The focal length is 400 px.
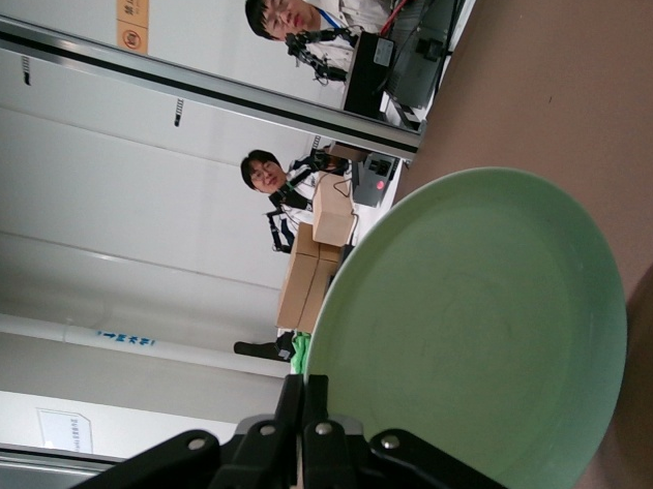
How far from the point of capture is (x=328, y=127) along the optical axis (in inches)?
25.03

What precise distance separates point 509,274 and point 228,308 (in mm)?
3100

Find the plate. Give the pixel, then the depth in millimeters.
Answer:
(481, 336), 183 millimeters

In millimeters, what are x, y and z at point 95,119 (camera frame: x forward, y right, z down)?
(2434, -1401, -760)

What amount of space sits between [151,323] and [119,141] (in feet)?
4.807

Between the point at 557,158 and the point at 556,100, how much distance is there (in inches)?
2.15

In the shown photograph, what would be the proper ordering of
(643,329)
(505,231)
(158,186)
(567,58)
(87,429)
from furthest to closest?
(87,429)
(158,186)
(567,58)
(643,329)
(505,231)

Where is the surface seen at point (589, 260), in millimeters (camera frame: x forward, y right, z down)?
(184, 122, 7)

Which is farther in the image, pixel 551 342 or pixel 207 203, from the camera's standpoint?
pixel 207 203

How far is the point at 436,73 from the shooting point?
662 millimetres

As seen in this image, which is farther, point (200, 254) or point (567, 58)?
point (200, 254)

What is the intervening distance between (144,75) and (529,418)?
626mm

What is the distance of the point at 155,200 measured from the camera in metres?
2.686

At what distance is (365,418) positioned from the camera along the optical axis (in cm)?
17.0

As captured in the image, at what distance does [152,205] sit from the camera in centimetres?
270.5

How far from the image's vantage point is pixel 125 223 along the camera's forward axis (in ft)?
9.134

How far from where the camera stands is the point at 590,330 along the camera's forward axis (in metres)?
0.193

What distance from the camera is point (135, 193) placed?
8.759 ft
